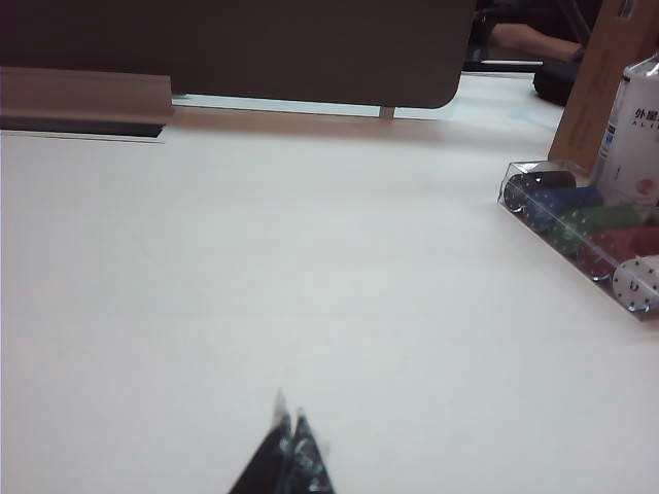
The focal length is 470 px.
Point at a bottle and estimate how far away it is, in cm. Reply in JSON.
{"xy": [637, 128], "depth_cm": 43.5}
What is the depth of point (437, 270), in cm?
40.5
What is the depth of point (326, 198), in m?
0.502
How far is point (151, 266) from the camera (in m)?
0.376
